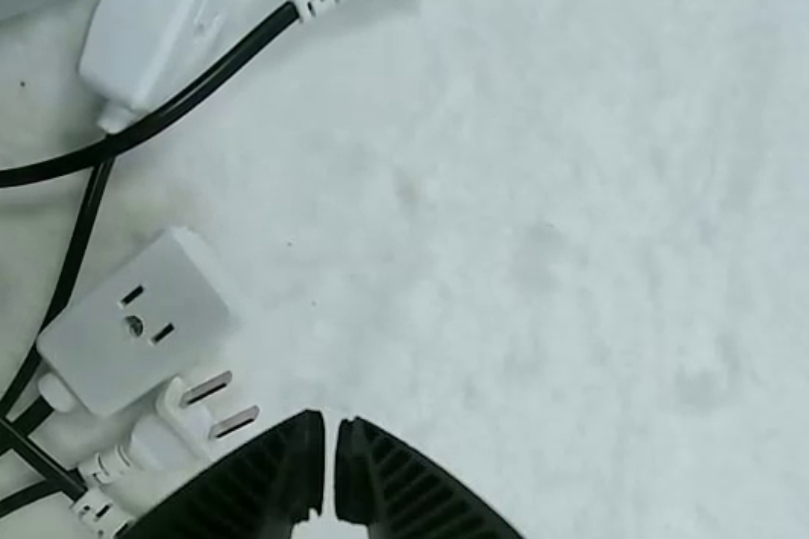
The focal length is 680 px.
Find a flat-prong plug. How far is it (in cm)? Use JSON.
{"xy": [179, 419], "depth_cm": 18.0}
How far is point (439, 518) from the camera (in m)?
0.105
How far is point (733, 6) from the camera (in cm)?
19.2
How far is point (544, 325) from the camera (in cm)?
19.6
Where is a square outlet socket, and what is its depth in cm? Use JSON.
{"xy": [134, 339], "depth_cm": 17.3}
